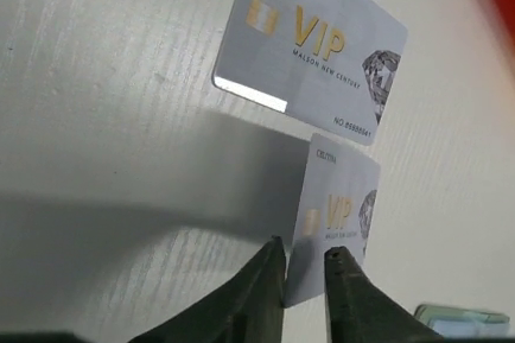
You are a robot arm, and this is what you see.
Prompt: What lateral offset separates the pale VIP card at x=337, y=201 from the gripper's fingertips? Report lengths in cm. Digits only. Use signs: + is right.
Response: 1.2

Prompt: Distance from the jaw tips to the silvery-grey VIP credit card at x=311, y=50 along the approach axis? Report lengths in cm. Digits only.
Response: 6.7

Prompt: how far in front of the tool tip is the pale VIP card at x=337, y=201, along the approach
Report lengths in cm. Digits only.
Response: 2.9

